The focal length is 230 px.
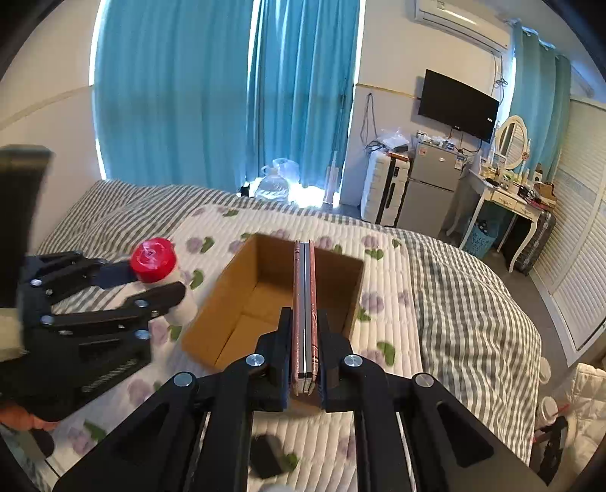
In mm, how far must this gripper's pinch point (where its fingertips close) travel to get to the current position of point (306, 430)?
231

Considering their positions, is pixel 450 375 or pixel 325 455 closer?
pixel 325 455

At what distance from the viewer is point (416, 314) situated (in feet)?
1.379

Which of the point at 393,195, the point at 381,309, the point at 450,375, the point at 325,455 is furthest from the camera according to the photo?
the point at 393,195

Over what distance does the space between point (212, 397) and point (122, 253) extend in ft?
1.571

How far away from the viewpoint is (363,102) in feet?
5.396

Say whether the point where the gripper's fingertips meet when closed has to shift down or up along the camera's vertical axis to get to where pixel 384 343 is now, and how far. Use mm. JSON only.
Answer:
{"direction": "down", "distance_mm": 91}

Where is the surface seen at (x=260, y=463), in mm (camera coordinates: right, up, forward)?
(-53, -251, 226)

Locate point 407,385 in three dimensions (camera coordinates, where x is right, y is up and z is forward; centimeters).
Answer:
(3.7, -4.0, 6.9)

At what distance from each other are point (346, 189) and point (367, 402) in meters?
2.227

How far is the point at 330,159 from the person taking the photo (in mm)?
1966

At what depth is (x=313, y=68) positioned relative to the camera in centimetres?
148.3

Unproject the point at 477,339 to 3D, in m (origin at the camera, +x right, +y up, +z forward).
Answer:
(0.333, -0.134, 0.346)

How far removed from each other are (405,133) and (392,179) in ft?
1.811

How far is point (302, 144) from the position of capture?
191.0 centimetres

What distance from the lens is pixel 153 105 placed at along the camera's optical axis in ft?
3.809

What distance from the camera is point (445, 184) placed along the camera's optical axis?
161.8cm

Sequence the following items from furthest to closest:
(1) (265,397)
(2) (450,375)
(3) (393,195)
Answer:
(3) (393,195) → (2) (450,375) → (1) (265,397)

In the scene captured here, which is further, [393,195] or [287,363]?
[393,195]

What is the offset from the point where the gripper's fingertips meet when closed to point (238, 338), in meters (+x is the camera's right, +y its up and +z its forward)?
(-0.099, -0.072, 0.219)

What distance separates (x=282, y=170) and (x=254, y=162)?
11.38 inches

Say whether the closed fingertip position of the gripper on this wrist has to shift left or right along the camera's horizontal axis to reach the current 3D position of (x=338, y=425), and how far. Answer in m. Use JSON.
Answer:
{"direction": "right", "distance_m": 0.051}

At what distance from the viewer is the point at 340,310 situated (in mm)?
375

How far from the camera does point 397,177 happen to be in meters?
1.654

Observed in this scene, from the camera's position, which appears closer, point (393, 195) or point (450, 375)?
point (450, 375)

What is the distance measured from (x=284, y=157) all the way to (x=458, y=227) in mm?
1787

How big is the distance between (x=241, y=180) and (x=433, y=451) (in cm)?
228.8
